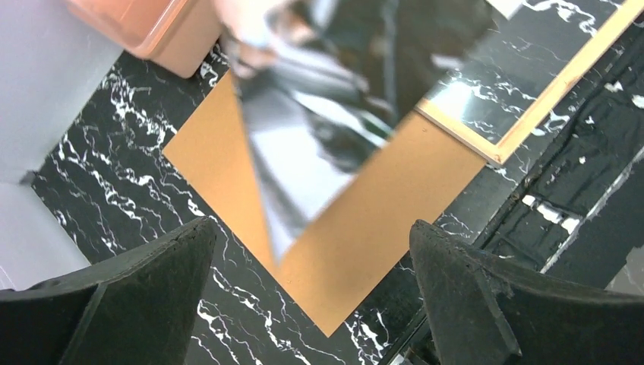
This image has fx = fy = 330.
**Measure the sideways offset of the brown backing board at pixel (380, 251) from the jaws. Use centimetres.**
8.5 to the right

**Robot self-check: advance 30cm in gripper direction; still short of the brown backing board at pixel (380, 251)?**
Nope

